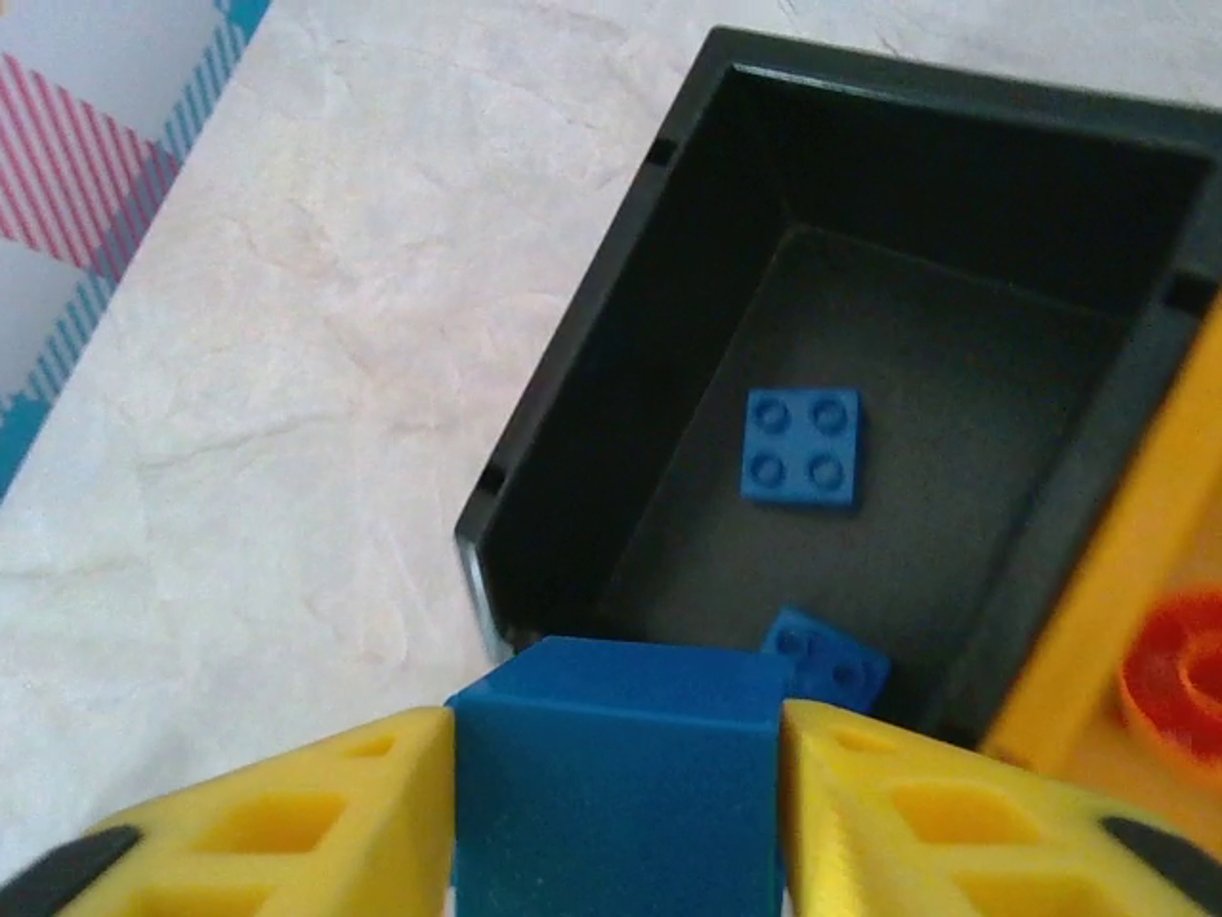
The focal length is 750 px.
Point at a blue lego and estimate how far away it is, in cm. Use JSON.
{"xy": [617, 765], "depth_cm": 8.4}
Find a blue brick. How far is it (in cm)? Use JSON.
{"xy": [837, 669], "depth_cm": 19.5}
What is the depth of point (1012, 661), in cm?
12.8
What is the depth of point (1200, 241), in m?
0.130
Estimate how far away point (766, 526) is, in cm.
22.9
